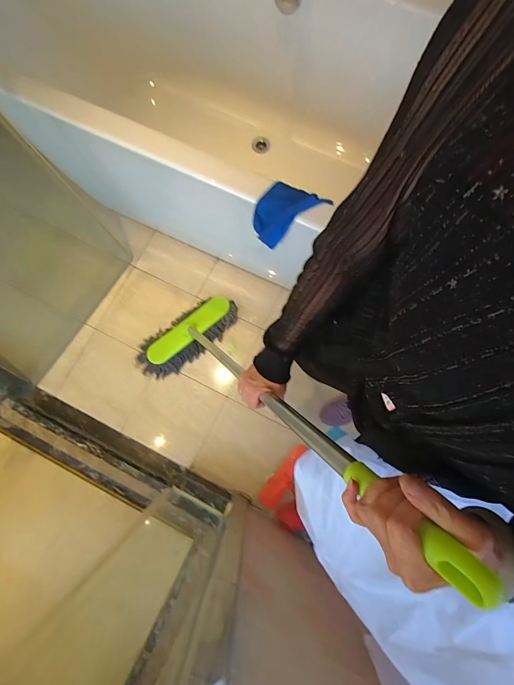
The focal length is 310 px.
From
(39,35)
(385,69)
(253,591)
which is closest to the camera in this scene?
(253,591)

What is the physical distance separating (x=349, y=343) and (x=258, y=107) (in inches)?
44.59

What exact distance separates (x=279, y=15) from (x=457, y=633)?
4.753ft

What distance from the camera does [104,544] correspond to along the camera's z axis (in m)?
1.397

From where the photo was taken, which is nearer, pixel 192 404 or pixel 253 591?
pixel 253 591

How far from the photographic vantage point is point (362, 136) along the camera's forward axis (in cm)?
115.4

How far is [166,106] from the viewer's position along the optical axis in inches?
48.30

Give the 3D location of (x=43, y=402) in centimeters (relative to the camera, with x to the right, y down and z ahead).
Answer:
(-83.0, 23.5, 122.5)

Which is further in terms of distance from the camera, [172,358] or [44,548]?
[44,548]

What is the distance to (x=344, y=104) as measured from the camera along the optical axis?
3.571 feet

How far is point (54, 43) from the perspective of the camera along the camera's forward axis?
3.886ft

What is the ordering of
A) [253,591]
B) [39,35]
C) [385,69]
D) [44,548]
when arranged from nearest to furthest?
[253,591]
[385,69]
[39,35]
[44,548]

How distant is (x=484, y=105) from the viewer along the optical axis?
0.461 feet

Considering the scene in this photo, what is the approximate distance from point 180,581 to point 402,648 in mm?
963

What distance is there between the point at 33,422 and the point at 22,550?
58.5 cm

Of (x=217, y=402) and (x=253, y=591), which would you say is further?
(x=217, y=402)

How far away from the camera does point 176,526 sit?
1.177 metres

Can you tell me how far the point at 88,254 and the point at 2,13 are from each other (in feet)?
2.598

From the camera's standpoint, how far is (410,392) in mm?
241

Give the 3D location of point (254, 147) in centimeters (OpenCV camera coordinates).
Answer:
(-0.9, -78.4, 126.3)

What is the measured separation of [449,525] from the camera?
23.1 cm

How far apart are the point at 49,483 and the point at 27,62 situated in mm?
1699

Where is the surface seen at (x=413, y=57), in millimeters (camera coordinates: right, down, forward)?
(456, -831, 919)
